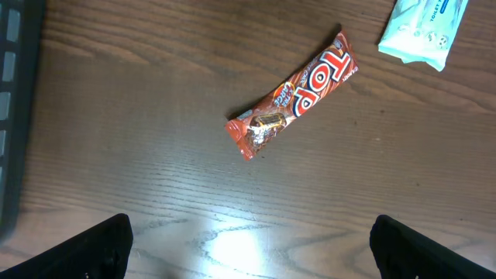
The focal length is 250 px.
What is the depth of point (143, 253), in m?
0.32
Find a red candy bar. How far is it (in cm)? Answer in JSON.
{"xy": [256, 127], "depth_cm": 28.2}
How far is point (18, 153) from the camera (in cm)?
27.1
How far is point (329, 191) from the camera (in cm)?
32.8
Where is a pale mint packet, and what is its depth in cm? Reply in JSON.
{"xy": [417, 39], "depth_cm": 28.9}
